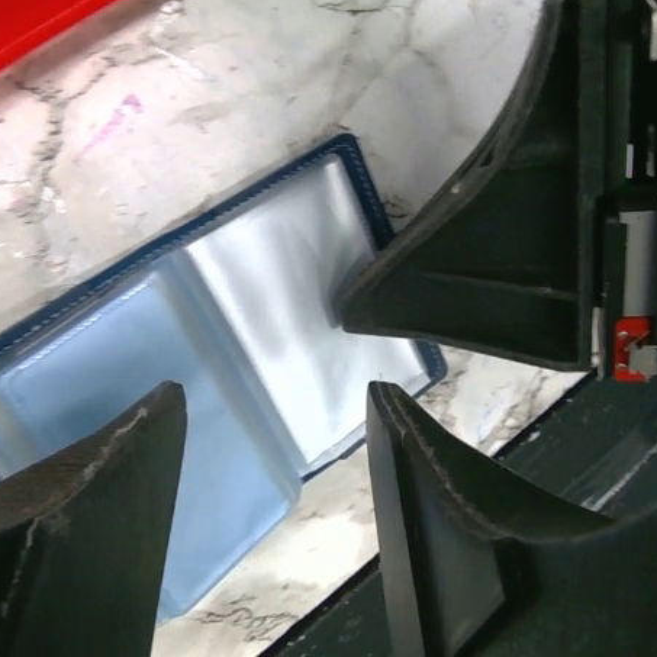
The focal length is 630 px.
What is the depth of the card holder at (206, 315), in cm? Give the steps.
Physical size ≈ 10.1 cm
Opposite edges: (120, 263), (278, 519)
Size in the image = √((278 - 120)² + (519 - 263)²) = 301 px
Distance = focal length × physical size / size in the image = 630 × 10.1 / 301 = 21.1 cm
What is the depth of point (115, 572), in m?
0.089
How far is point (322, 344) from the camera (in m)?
0.228
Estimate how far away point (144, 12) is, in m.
0.181
